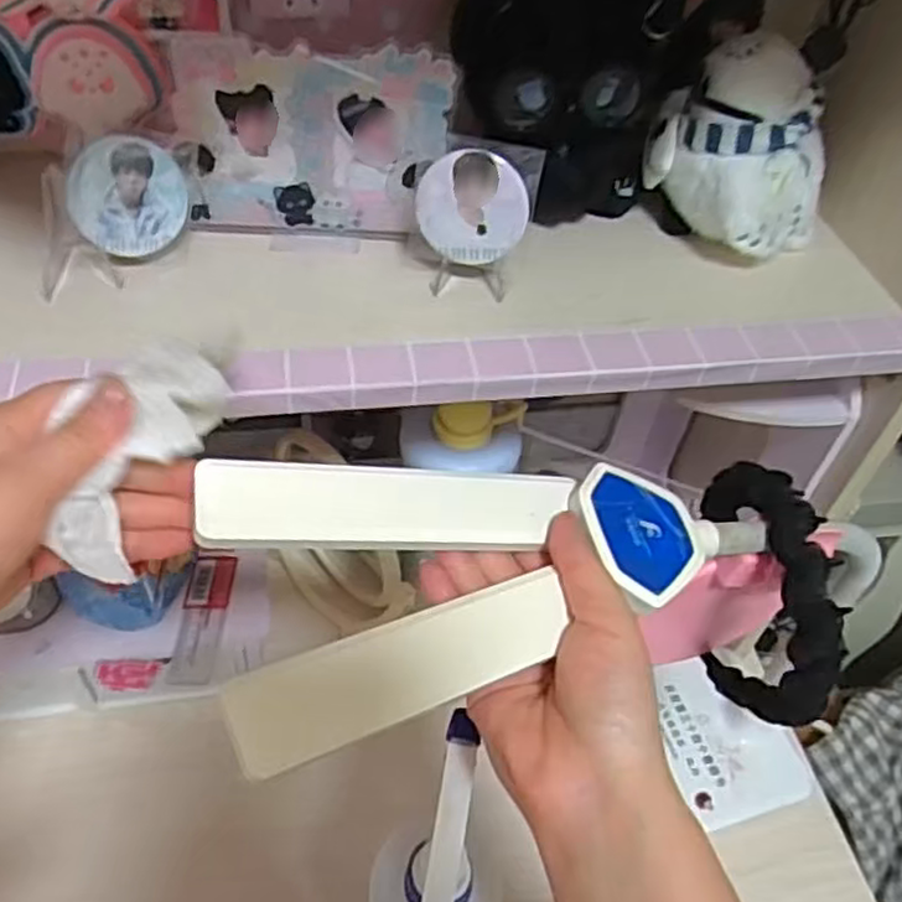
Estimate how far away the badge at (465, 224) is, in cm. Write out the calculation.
Endpoints: (497, 153), (497, 301)
Physical size ≈ 7.6 cm
Size in the image = 301 - 153 = 148 px
Focal length ≈ 830 px
Depth = focal length × physical size / size in the image = 830 × 7.6 / 148 = 42.6 cm
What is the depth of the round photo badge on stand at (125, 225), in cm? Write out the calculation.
Endpoints: (117, 134), (117, 288)
Physical size ≈ 7.6 cm
Size in the image = 288 - 134 = 154 px
Depth = focal length × physical size / size in the image = 830 × 7.6 / 154 = 41.0 cm
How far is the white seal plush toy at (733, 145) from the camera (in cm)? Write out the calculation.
Endpoints: (759, 29), (759, 260)
Physical size ≈ 12.8 cm
Size in the image = 260 - 29 = 231 px
Depth = focal length × physical size / size in the image = 830 × 12.8 / 231 = 46.0 cm
